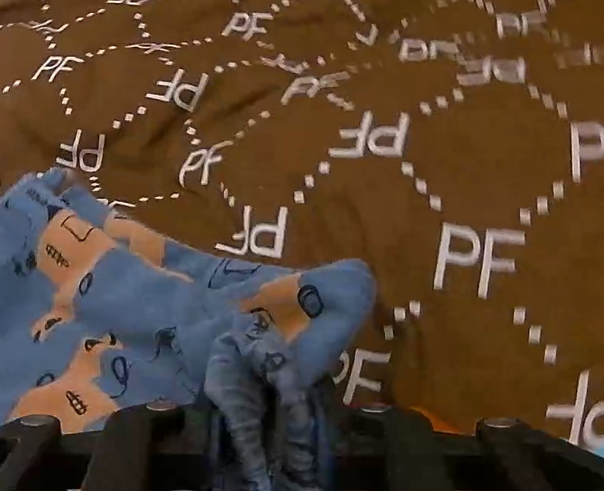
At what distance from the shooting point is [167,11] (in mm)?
408

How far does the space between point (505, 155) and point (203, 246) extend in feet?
0.45

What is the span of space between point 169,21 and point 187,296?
29.1cm

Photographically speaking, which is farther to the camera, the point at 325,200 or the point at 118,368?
the point at 325,200

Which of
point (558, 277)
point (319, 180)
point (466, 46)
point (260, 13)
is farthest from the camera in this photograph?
point (260, 13)

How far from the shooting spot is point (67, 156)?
33.9cm

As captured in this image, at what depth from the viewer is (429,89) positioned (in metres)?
0.26

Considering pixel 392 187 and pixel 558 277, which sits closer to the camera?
pixel 558 277

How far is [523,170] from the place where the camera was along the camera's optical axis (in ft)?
0.71

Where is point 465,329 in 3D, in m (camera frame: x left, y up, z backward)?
(-0.060, -0.030, -0.202)

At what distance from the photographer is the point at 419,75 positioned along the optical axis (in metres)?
0.28

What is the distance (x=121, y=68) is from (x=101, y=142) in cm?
5.6

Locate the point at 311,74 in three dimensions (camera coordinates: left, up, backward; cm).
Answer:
(-0.6, 10.2, -33.2)

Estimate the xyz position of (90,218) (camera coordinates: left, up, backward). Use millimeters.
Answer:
(96, 12, -249)

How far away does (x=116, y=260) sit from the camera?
8.79 inches

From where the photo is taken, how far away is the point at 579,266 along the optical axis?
0.20 m

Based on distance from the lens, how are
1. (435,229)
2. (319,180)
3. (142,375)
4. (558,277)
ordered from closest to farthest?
(142,375)
(558,277)
(435,229)
(319,180)

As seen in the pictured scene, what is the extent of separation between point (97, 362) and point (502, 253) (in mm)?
155

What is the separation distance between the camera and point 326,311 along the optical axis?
15.2 cm

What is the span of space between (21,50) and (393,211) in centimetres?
30.6

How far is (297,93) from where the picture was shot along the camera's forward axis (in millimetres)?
305

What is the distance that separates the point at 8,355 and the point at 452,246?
182mm
